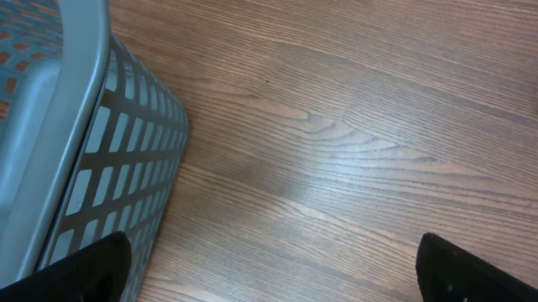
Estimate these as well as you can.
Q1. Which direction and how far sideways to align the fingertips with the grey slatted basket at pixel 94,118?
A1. 89mm to the left

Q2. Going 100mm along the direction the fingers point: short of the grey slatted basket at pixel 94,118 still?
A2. nope

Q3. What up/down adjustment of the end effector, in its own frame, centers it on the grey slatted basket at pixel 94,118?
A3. 27mm up

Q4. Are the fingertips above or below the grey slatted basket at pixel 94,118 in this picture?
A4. below

